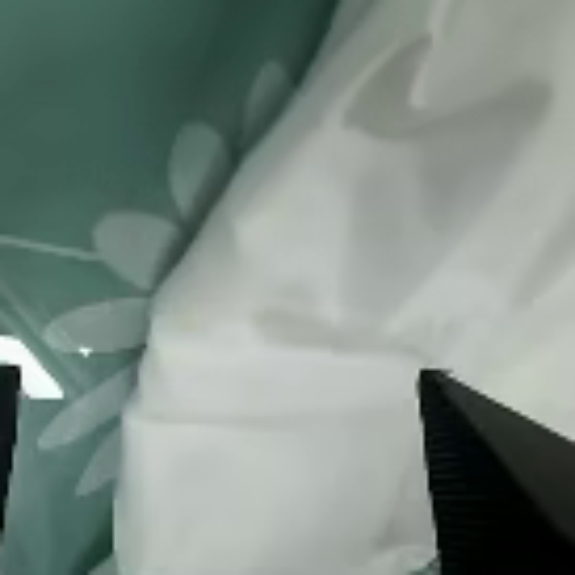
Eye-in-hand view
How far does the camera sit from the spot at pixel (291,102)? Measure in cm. Approx. 21.1 centimetres.
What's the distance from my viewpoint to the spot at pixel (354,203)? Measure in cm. Approx. 24.4 centimetres.
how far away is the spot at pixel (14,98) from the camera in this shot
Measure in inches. Approx. 6.4 inches.
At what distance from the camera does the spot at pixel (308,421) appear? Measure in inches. Approx. 11.5 inches.
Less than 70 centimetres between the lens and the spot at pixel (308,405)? Yes.
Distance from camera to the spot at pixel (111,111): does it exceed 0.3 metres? No.
